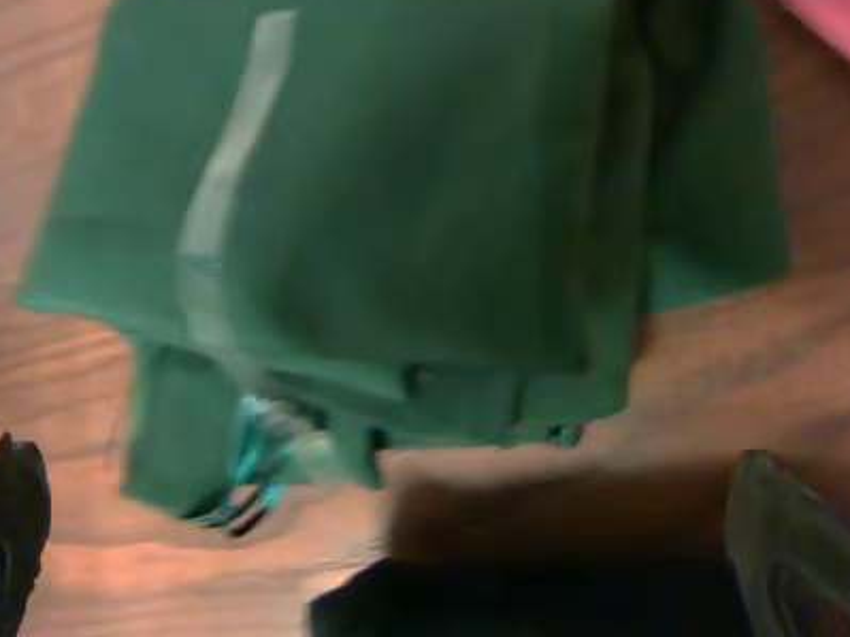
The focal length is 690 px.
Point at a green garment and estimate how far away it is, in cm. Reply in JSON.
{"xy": [493, 180], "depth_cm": 12.1}
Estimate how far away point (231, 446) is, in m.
0.167
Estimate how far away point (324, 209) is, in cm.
13.4
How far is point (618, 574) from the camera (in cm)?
16.4
